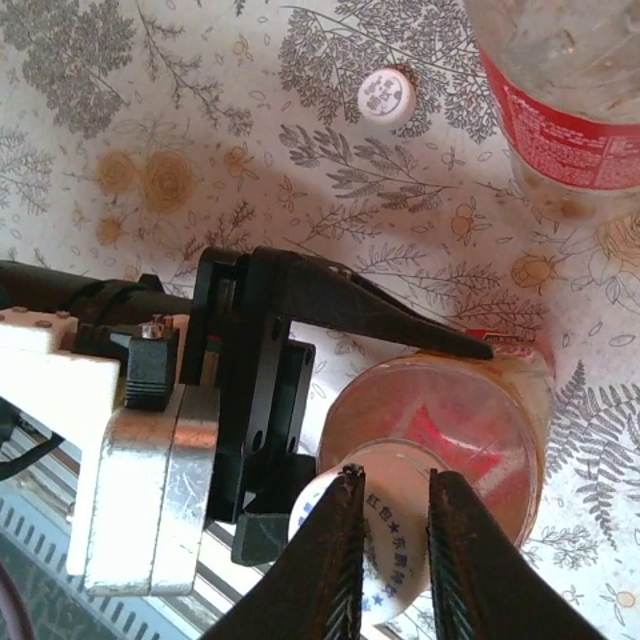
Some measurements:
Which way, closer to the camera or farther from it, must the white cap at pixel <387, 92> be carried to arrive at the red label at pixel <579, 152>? closer
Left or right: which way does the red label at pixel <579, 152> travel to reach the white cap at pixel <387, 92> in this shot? left
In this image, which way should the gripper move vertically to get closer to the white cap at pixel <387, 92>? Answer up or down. up
